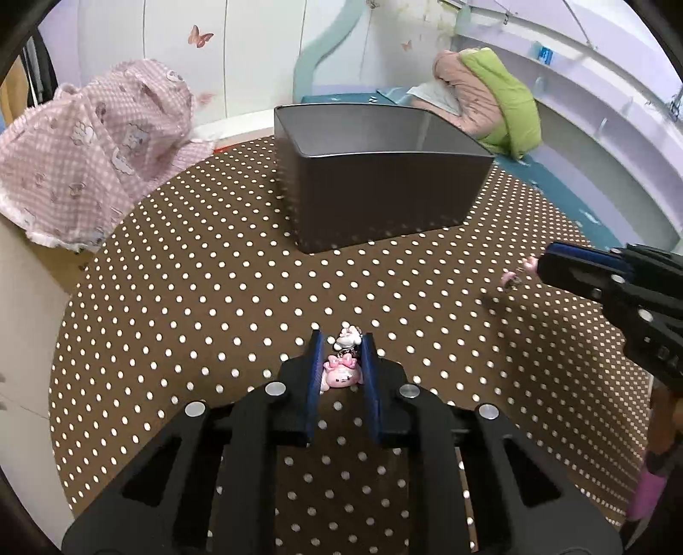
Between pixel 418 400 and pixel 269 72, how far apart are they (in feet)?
4.88

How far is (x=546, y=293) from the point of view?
16.9cm

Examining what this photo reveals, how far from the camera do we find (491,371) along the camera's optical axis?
12.7cm

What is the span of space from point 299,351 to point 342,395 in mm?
30

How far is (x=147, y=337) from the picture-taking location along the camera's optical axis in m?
0.12

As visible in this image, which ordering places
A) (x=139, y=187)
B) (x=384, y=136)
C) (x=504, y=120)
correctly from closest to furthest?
(x=384, y=136), (x=139, y=187), (x=504, y=120)

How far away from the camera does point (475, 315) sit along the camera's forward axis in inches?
5.94

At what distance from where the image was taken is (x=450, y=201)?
17.5 cm

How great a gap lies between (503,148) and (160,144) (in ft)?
5.03

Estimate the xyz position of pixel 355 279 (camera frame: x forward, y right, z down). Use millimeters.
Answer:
(158, 8, 3)

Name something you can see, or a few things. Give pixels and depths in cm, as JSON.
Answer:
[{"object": "pink bow charm", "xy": [342, 374], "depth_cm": 11.8}, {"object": "small white charm", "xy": [349, 340], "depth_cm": 12.6}]

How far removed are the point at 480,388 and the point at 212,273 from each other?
0.564ft

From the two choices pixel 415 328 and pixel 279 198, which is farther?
pixel 279 198

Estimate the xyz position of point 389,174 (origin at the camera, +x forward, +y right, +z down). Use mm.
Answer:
(137, 26, -56)

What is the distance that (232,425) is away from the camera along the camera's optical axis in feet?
0.21

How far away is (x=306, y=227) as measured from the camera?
0.15 metres

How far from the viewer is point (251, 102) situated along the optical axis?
3.625ft

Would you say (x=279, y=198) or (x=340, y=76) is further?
(x=340, y=76)
